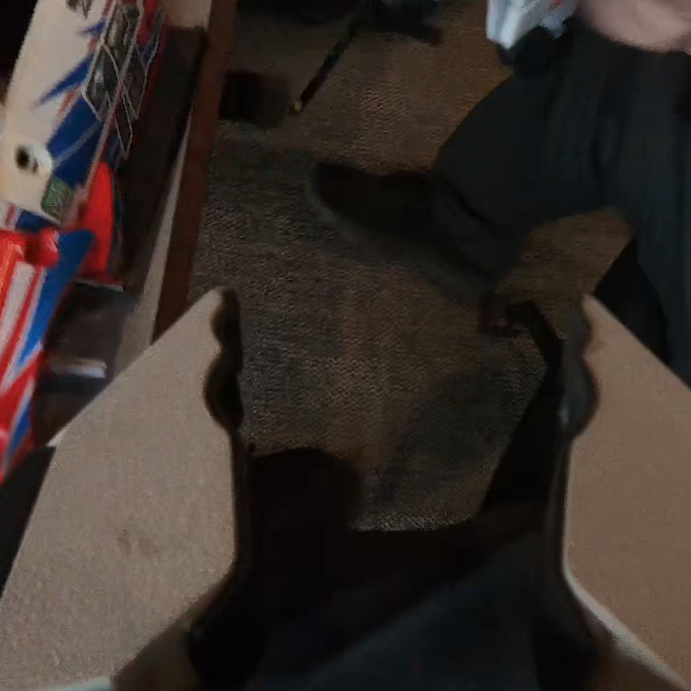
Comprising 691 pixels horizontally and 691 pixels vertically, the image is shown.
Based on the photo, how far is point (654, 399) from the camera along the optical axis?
0.311 ft

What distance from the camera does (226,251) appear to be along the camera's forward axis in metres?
0.938

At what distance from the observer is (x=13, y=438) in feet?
0.553

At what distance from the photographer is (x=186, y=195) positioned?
9.30 inches

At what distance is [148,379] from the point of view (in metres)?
0.106

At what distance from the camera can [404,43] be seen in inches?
39.79

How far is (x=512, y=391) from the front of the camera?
90.1 cm

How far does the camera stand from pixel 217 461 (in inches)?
3.59

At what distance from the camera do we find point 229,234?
943mm
